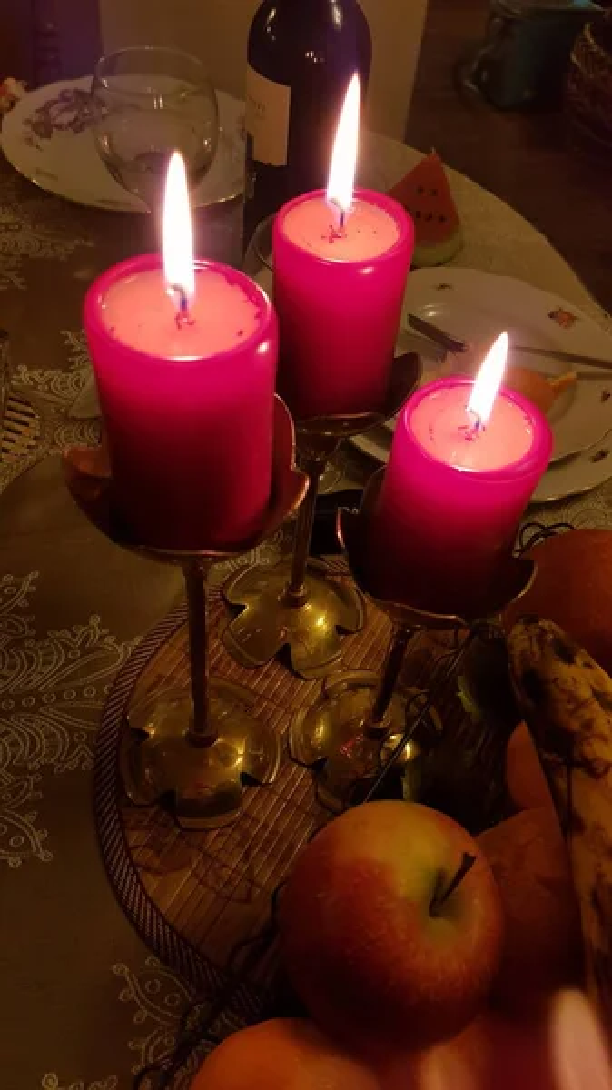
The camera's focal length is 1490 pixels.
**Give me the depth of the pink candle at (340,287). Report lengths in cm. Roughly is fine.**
47 cm

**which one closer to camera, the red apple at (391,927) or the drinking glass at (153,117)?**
the red apple

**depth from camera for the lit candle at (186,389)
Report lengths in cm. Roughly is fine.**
41 cm

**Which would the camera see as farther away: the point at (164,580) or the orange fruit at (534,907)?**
the point at (164,580)

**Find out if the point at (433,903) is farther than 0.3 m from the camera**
yep

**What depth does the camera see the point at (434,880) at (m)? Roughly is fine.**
0.45 m

